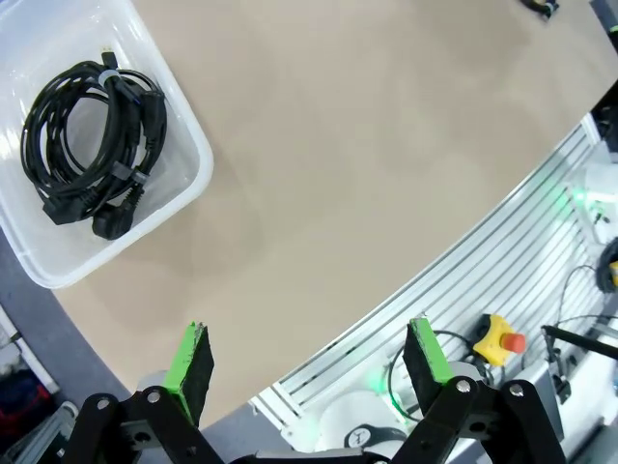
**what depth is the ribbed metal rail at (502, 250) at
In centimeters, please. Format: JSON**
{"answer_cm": 64.1}

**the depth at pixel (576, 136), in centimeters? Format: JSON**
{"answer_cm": 67.3}

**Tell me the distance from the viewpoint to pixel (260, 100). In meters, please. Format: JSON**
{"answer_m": 0.389}

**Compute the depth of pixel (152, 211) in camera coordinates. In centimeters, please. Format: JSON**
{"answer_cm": 37.2}

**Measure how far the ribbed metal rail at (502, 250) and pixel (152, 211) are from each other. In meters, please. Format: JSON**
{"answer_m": 0.639}

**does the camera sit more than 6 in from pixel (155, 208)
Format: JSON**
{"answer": true}

